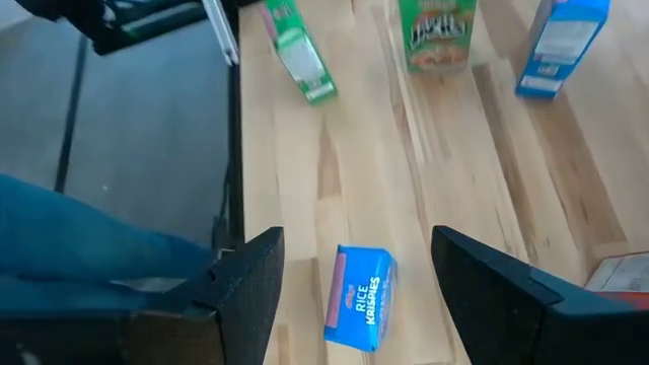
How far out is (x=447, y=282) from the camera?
0.09 m

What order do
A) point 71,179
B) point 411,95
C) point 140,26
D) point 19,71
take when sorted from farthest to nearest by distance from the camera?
point 19,71
point 71,179
point 140,26
point 411,95

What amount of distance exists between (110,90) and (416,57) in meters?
1.85

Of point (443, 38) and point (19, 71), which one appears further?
point (19, 71)

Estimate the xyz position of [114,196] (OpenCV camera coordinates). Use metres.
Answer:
(-0.950, 0.058, 1.425)

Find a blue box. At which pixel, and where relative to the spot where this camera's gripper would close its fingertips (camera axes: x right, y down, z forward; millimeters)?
(360, 298), offset (11, 66, 132)

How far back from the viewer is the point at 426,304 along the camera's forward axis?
0.34m

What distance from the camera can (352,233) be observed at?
0.39 meters

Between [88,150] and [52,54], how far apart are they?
1006 mm

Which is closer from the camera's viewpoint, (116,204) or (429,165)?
(429,165)

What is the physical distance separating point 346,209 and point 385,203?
4.8 centimetres

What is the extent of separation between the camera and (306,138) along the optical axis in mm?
441

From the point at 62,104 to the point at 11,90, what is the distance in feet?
1.78

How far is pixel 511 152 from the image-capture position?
0.36 m

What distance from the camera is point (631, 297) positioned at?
9.12 inches

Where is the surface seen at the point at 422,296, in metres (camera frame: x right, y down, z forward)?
(0.096, 0.120, 0.347)

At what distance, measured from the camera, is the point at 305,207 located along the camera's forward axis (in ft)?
1.35

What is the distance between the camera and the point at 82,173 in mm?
1661
